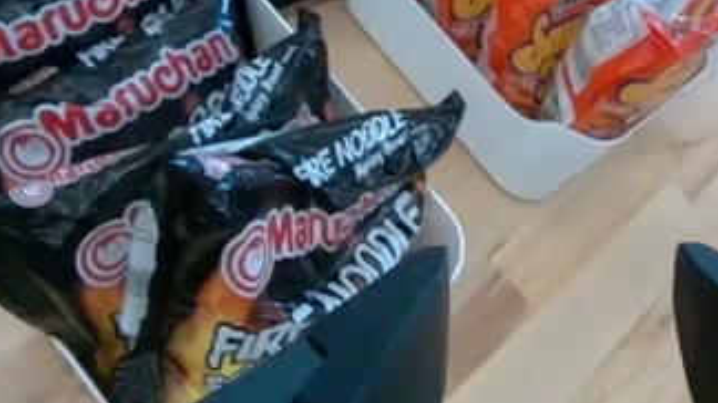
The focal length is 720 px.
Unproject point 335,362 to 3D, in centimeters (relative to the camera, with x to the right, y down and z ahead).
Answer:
(-0.2, 1.5, 7.1)

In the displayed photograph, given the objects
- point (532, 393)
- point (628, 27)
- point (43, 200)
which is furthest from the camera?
point (532, 393)

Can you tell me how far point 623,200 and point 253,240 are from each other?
28.7 centimetres

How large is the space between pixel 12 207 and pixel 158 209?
4.2cm

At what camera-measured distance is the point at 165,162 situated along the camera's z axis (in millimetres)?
234

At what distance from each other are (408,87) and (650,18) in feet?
0.541

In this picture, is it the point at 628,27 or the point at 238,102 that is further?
the point at 628,27

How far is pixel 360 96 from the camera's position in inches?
16.44

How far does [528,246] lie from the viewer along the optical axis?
1.319ft

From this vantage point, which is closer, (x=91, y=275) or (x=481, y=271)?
(x=91, y=275)

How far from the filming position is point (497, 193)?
0.414m

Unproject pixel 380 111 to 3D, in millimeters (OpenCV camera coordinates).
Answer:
(9, -34, 270)

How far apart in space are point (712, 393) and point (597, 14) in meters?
0.277

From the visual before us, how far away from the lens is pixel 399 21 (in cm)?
40.4

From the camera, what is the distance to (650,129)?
0.474 meters

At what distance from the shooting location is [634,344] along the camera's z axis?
0.389 metres

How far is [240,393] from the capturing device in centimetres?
6.7

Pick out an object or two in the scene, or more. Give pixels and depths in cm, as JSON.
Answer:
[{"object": "black packets", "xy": [114, 125], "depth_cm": 26.9}]
